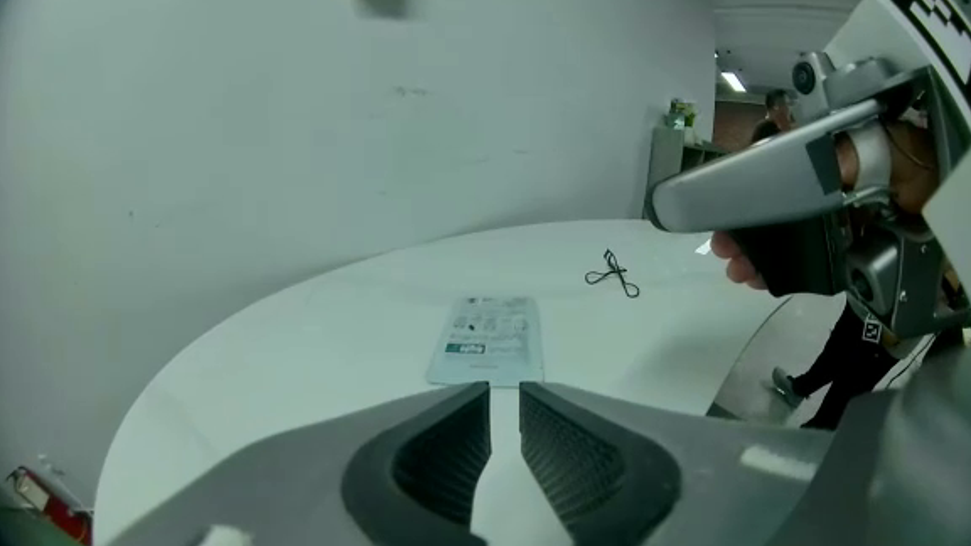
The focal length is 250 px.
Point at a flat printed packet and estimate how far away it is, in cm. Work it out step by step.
Pixel: (486, 339)
Opposite edges: (437, 342), (540, 342)
Span in pixels = 540 − 437 = 103 px
Physical span ≈ 11.5 cm
Depth = focal length × physical span / span in pixels = 250 × 11.5 / 103 = 27.9 cm
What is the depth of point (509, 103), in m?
0.53
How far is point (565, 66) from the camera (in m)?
0.57
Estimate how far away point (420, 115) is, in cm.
44.2
